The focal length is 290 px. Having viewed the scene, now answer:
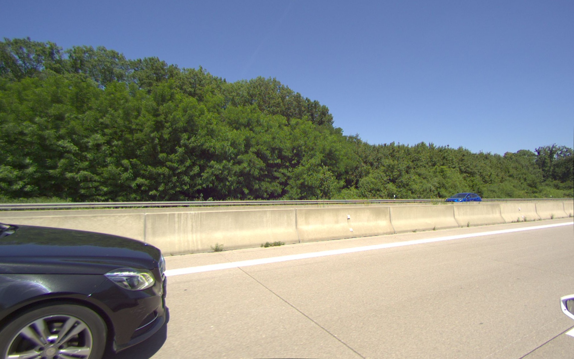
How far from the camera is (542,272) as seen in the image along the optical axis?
5.16 meters

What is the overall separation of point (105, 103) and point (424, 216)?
25581 millimetres

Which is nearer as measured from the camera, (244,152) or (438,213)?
(438,213)

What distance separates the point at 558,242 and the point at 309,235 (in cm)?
681

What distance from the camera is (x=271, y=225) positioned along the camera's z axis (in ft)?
23.7

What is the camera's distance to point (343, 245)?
700cm

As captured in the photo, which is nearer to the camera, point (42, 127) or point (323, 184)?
point (42, 127)

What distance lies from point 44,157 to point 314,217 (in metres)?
24.3

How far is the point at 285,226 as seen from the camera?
7407 millimetres

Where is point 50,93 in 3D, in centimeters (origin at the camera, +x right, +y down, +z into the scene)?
(-1858, -657, 2287)

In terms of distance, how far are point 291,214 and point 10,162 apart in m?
25.3

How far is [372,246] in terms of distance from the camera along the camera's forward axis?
703 centimetres

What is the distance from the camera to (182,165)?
25971 mm

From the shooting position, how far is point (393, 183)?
43.5m

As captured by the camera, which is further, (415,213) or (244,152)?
(244,152)

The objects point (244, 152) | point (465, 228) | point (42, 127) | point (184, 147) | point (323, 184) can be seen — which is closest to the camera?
point (465, 228)

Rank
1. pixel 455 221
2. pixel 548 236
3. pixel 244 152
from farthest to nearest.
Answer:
pixel 244 152 > pixel 455 221 > pixel 548 236

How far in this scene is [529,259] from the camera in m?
6.04

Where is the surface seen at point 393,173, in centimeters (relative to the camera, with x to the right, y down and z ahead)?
(1545, -111, 4350)

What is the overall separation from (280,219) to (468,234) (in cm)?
586

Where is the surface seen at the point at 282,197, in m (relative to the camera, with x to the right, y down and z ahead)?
(-0.78, 1.78, 35.52)

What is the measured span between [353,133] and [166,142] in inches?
2095

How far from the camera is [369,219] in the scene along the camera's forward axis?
29.4 ft
